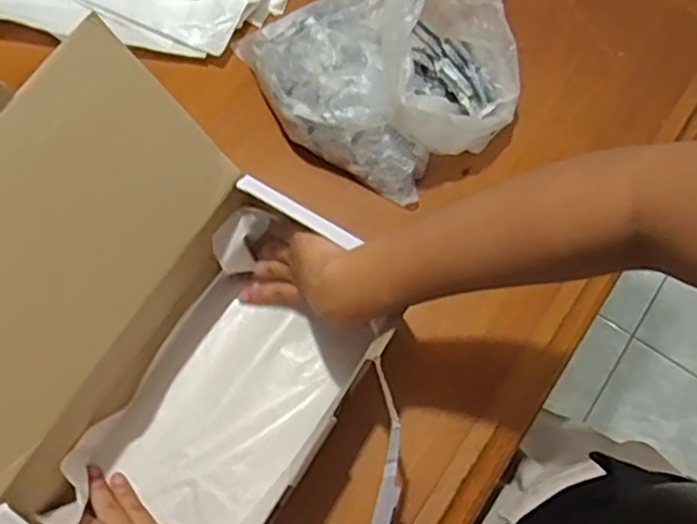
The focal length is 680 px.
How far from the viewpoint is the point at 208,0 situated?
64.1 centimetres

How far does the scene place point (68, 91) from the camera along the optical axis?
15.97 inches

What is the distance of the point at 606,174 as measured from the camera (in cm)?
33.4

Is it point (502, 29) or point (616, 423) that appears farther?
point (616, 423)

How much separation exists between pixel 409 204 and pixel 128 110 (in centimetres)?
26.0

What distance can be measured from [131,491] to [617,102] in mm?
549

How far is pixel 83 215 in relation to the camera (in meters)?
0.431

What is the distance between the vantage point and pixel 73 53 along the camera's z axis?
402mm

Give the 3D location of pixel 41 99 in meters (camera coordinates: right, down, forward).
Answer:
(-0.178, -0.094, 0.396)

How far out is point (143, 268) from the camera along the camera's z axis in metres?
0.466

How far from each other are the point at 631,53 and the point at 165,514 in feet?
1.904

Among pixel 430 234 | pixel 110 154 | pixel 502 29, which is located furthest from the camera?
pixel 502 29

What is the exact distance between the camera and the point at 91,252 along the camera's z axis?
0.438 metres

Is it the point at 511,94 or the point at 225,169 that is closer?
the point at 225,169

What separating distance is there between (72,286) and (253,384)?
6.67 inches

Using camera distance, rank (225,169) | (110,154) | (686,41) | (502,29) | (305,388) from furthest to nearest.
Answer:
1. (686,41)
2. (502,29)
3. (305,388)
4. (225,169)
5. (110,154)

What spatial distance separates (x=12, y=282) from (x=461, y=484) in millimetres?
351

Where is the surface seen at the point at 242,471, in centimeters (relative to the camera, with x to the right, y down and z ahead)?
(-8.1, 16.1, 51.4)

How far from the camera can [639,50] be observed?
0.652 meters

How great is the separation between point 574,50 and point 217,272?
1.324 ft

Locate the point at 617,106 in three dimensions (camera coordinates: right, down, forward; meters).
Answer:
(0.255, -0.147, 0.650)

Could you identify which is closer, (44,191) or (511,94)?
(44,191)

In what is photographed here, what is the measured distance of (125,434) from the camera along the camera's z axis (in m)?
0.529
